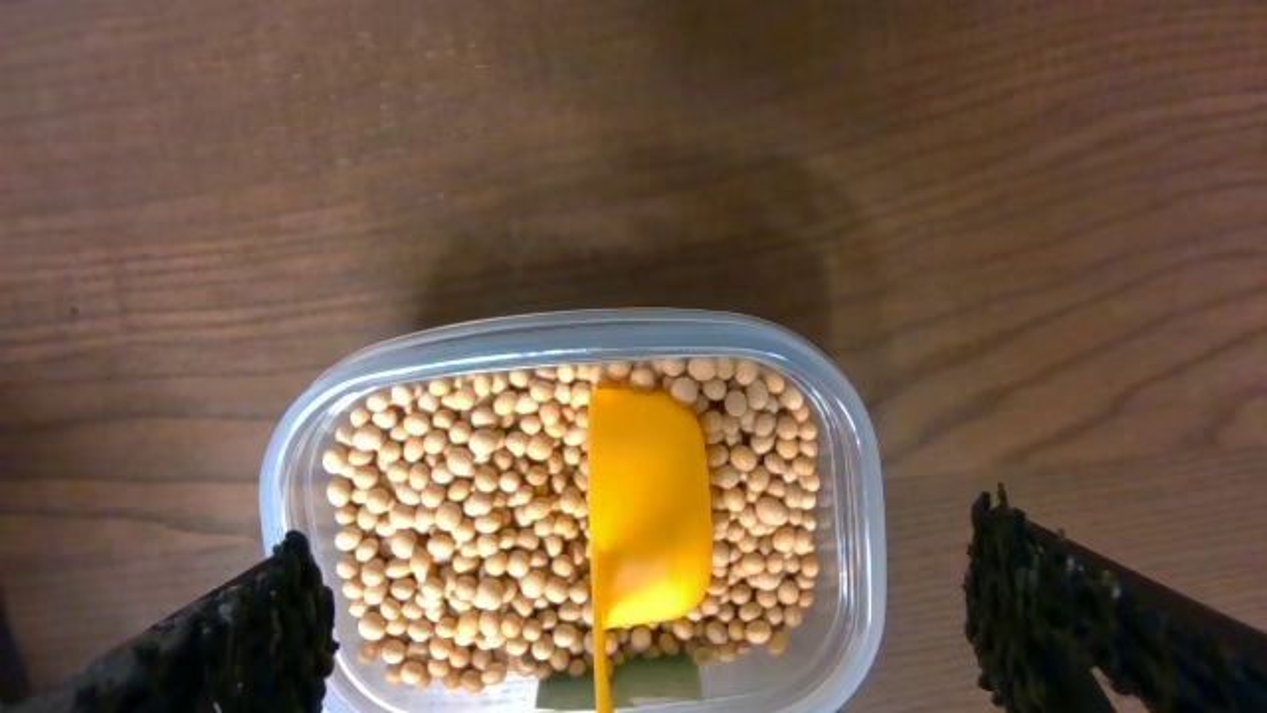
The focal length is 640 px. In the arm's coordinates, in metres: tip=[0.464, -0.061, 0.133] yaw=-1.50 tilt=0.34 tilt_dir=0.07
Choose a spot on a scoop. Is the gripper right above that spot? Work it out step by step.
Scoop: at (648, 464)
Spot straight below the gripper: (628, 466)
Offset right in the picture ≈ 0.005 m
Offset up in the picture ≈ 0.000 m
Picture right, in the arm's axes = (cos(yaw), sin(yaw)) = (cos(-1.50), sin(-1.50)) = (0.071, -0.997)
Picture up, in the arm's axes = (-sin(yaw), cos(yaw)) = (0.997, 0.071)
Move = offset right × picture right + offset up × picture up = 0.005 × (0.071, -0.997) + 0.000 × (0.997, 0.071) = (0.000, -0.005) m
Target = tip + move = (0.464, -0.061) + (0.000, -0.005) = (0.464, -0.066) m
Distance to move = √(0.000² + (-0.005)²) = 0.005 m
Lined up (within 0.02 m)? 0.005 < 0.02, so yes
